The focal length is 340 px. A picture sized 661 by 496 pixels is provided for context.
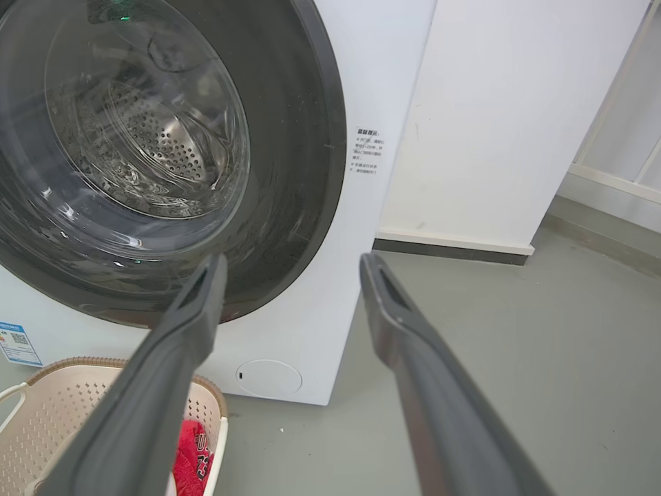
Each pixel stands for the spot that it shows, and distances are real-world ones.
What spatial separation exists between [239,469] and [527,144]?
95.7 cm

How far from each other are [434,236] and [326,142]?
2.670 ft

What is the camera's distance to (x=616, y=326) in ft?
3.057

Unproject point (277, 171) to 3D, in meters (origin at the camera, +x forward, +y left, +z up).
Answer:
(0.343, 0.055, 0.078)

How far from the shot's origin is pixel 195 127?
386 mm

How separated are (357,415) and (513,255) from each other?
732 millimetres

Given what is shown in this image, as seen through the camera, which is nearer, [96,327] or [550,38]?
[96,327]

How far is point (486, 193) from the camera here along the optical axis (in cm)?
98.1

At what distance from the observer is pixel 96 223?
42.3 centimetres

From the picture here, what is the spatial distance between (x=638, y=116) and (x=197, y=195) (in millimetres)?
1266

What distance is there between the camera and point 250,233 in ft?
1.273

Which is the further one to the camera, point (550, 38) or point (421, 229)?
point (421, 229)

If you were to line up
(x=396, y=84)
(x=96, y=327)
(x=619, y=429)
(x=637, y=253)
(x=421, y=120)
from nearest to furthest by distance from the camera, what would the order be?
(x=396, y=84) < (x=96, y=327) < (x=619, y=429) < (x=421, y=120) < (x=637, y=253)

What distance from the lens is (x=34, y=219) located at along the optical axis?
38.8cm

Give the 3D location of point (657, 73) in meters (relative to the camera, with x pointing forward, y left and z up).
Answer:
(0.969, -0.876, 0.468)

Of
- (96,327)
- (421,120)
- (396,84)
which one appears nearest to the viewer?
(396,84)

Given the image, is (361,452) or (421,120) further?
(421,120)

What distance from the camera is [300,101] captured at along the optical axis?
0.302 metres

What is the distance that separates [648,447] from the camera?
648 mm

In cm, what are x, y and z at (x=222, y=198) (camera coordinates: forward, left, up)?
(41.0, 13.5, 6.1)

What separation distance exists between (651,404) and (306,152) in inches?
34.79

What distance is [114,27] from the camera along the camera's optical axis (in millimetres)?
321

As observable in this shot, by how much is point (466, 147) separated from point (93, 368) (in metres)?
0.943
